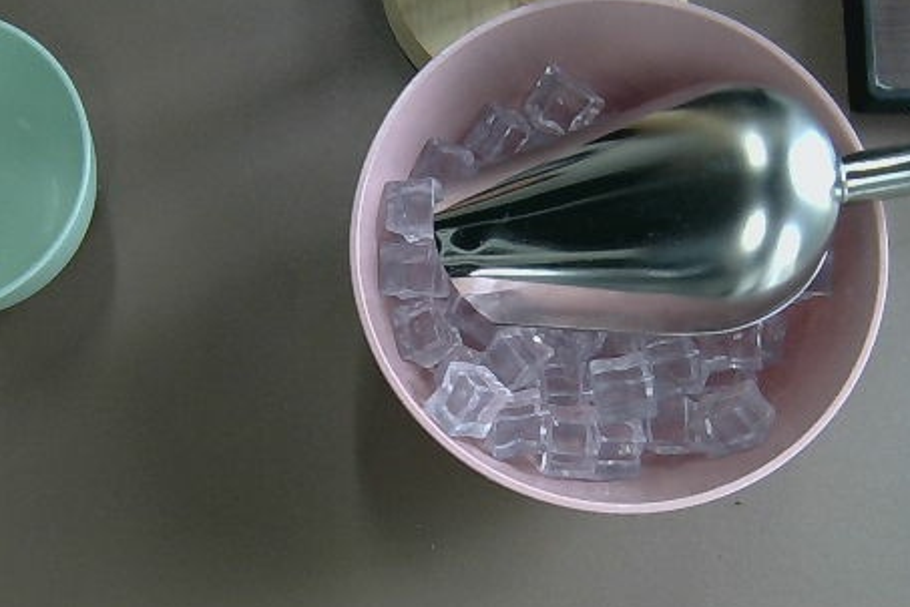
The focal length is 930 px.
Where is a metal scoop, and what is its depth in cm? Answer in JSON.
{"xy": [681, 220], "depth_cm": 33.0}
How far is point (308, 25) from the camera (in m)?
0.45
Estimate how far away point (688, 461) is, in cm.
37.5
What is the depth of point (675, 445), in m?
0.38
